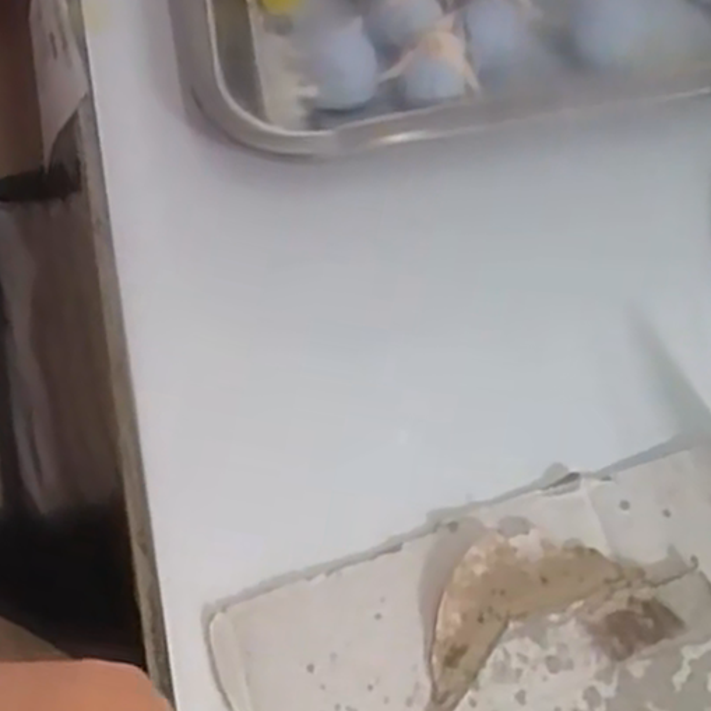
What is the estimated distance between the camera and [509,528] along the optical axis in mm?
305

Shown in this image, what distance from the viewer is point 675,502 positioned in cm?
30.6

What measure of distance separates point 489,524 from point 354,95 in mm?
161

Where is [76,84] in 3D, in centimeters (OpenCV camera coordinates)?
(-10.6, -10.3, 40.5)

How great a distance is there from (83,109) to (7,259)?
0.846m

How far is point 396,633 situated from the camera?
293 mm

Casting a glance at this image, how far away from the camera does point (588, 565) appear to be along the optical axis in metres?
0.297

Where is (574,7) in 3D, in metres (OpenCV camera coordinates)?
(0.081, -0.128, 0.390)

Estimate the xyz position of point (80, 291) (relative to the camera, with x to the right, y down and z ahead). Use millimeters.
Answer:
(-326, -76, 1265)

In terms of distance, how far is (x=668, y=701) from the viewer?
0.918 feet

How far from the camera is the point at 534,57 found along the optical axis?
37.9cm

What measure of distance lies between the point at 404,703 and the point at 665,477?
10.1 centimetres

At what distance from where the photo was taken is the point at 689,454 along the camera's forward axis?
1.028 feet

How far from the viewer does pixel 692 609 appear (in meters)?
0.289

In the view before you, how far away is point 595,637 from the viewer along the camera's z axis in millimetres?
288
